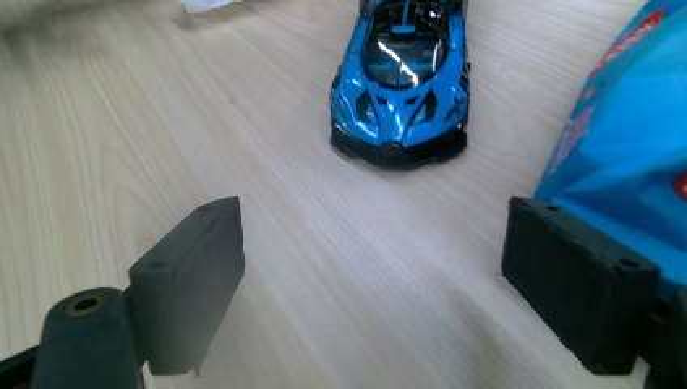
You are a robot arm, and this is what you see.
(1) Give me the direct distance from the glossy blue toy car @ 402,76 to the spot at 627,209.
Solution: 10.8 cm
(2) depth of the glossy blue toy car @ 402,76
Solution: 17.1 cm
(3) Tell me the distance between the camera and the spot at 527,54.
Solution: 20.4 cm
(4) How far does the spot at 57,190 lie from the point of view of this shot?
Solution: 19.8 cm
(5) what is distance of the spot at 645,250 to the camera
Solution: 9.6 cm
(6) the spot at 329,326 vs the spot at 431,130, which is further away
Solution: the spot at 431,130
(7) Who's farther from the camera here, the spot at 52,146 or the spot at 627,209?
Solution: the spot at 52,146
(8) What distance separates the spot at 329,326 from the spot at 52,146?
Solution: 21.6 cm
